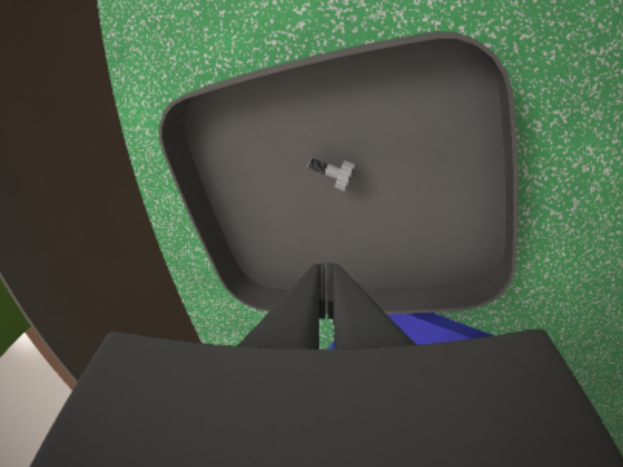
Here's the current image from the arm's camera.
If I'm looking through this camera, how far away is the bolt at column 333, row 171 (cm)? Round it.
I'd say 23 centimeters.
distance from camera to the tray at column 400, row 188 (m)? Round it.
0.23 meters, roughly.
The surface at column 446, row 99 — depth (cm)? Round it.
19 centimeters.
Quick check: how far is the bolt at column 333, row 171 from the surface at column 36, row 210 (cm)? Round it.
Roughly 48 centimeters.
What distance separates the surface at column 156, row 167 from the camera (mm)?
Its depth is about 293 millimeters.
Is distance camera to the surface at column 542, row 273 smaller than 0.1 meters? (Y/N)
N
